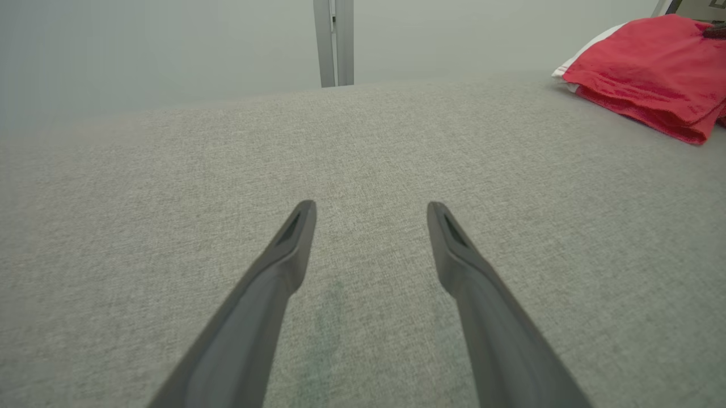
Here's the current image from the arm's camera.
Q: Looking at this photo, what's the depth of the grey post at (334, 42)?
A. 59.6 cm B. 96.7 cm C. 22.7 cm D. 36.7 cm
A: A
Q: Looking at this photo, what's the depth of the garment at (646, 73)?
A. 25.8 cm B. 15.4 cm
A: A
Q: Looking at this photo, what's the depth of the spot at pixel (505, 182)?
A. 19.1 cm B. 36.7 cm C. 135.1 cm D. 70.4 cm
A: A
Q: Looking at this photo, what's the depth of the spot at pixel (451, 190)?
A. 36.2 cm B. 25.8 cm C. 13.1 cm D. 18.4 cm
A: D
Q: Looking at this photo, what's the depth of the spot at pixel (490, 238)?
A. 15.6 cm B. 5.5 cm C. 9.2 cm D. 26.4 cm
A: A
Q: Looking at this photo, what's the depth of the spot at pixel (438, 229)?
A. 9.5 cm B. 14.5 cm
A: A
